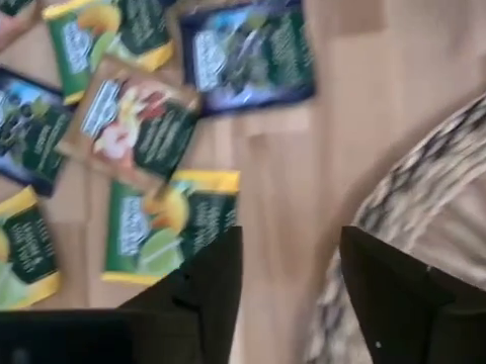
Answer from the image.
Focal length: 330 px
sideways offset the wicker tray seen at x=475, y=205 vs gripper
In centimeters, please.
=> 8.9 right
Along the approach direction, how far must the gripper still advance to reach the wicker tray, in centimeters? Just the number.
=> 4.6
